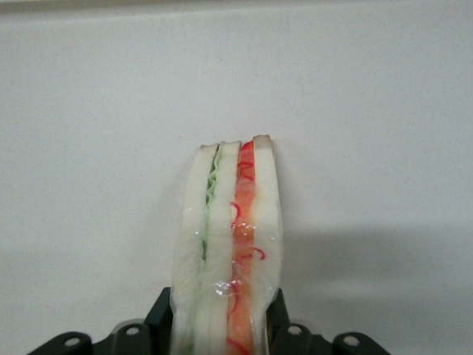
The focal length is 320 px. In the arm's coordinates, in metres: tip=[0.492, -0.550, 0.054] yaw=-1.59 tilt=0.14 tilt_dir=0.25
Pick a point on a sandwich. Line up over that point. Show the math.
Sandwich: at (228, 270)
Where the gripper would land: (223, 302)
Error right in the picture: about 0.006 m
Error up in the picture: about 0.023 m
Picture right, in the arm's axes = (cos(yaw), sin(yaw)) = (cos(-1.59), sin(-1.59)) = (-0.019, -1.000)
Picture up, in the arm's axes = (-sin(yaw), cos(yaw)) = (1.000, -0.019)
Move = error right * picture right + error up * picture up = 0.006 * (-0.019, -1.000) + 0.023 * (1.000, -0.019) = (0.023, -0.006) m
Target = tip + move = (0.492, -0.550) + (0.023, -0.006) = (0.515, -0.556) m
Length of the move = sqrt(0.023^2 + (-0.006)^2) = 0.024 m
Lined up already (within 0.02 m)? 0.024 >= 0.02, so no
